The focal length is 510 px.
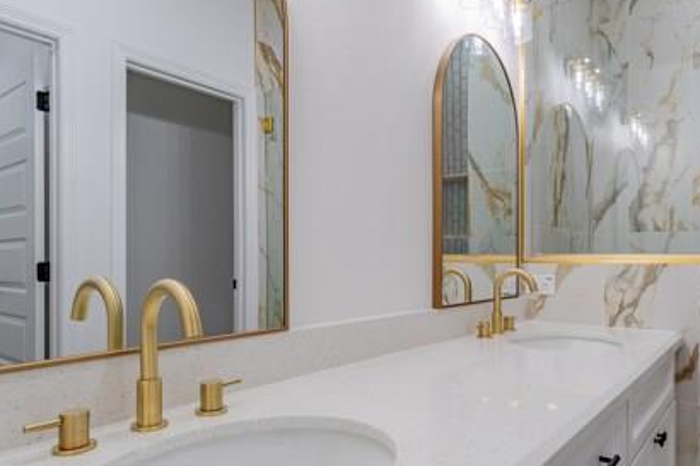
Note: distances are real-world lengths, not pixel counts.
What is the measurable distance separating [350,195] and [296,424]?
22.7 inches

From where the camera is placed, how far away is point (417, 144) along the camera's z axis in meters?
1.41

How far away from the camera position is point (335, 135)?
1.16 m

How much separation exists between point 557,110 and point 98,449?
2.01 m

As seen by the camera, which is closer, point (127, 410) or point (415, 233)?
point (127, 410)

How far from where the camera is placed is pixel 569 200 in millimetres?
2030

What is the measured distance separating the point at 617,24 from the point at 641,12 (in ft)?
0.31

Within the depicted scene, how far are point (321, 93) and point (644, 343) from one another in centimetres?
111

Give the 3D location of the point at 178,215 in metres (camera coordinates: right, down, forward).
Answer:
(-0.29, -0.03, 0.87)

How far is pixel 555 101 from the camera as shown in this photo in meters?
2.08

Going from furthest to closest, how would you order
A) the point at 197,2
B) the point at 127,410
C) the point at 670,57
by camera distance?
the point at 670,57 > the point at 197,2 > the point at 127,410

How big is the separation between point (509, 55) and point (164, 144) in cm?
150

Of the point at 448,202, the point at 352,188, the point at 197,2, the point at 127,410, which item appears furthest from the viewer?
the point at 448,202

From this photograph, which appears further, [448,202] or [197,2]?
[448,202]

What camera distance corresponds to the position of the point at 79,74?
758mm

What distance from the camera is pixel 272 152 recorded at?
3.29 ft

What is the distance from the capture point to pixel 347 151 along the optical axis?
1187mm

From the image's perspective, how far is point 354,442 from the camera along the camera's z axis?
735mm

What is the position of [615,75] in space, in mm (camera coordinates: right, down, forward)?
(1094, -642, 2071)

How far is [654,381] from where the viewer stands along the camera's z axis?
1270mm

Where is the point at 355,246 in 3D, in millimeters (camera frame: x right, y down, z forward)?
(16, 34, 1199)

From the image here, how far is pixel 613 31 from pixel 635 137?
0.50 meters
